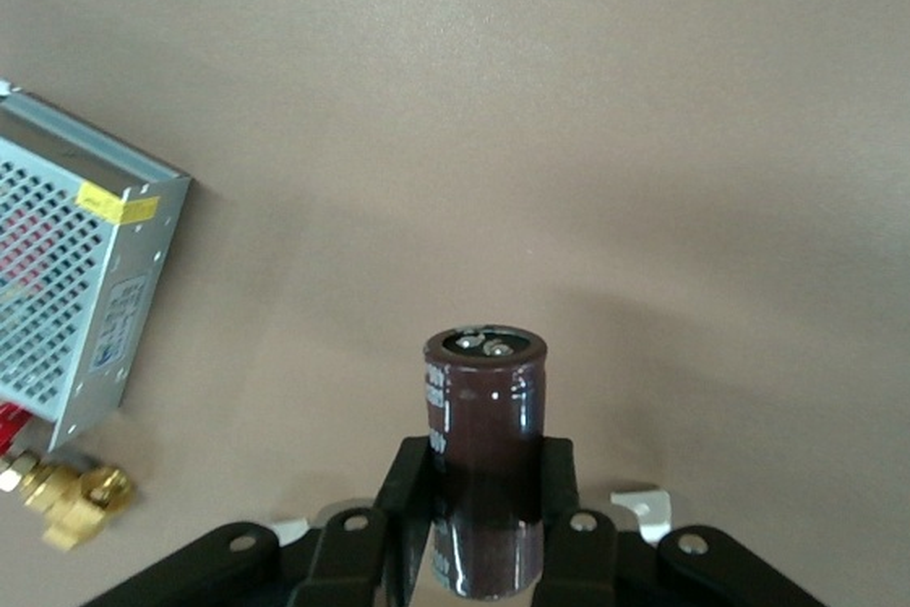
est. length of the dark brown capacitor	6.7 centimeters
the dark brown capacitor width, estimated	2.6 centimeters
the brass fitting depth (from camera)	29.7 centimeters
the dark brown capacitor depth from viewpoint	14.5 centimeters
